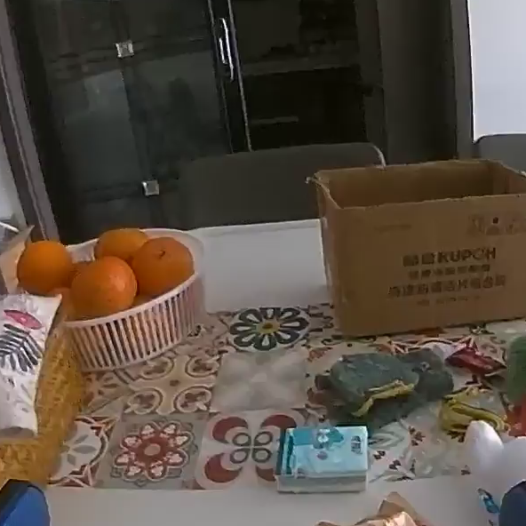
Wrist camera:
Would a sleeve tailored to the open cardboard box at (431, 250) be too loose on the blue tissue pack?
Answer: yes
If the open cardboard box at (431, 250) must end up exactly halfway across the photo, which way does it travel, right or left?
Answer: left
